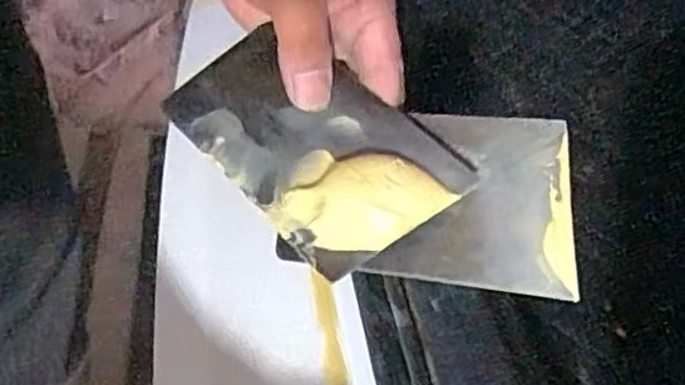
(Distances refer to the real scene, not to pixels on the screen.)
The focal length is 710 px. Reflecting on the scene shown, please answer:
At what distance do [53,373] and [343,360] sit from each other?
1.638ft

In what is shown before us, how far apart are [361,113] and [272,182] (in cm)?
5.1

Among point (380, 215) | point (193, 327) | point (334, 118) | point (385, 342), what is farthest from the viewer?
point (193, 327)

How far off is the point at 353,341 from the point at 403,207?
0.121 metres

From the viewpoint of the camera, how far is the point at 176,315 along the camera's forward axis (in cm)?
42.4

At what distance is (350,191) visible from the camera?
29.1cm

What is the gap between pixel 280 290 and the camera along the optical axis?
0.423 m

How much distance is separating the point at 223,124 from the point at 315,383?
0.483ft

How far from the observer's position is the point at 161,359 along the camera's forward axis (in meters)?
0.412

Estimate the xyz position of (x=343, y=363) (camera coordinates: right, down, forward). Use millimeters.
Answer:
(0, 92, 384)

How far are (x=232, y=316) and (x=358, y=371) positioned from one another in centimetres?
8.7

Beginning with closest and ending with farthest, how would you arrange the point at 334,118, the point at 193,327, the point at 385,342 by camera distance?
the point at 334,118 → the point at 385,342 → the point at 193,327

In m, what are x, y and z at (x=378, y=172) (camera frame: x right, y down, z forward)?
(0.015, -0.008, 0.292)

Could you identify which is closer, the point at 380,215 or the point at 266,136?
the point at 380,215

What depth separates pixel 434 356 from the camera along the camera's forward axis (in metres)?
0.373

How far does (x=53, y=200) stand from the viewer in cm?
68.1

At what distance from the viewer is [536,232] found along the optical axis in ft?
1.000

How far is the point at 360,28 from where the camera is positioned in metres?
0.319

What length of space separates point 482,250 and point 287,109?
0.108 metres

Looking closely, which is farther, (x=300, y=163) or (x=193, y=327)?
(x=193, y=327)

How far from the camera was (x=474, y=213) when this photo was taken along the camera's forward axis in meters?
0.316

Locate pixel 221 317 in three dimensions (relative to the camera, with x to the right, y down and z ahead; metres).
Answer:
(-0.070, 0.073, 0.416)

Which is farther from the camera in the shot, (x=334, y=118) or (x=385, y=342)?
(x=385, y=342)
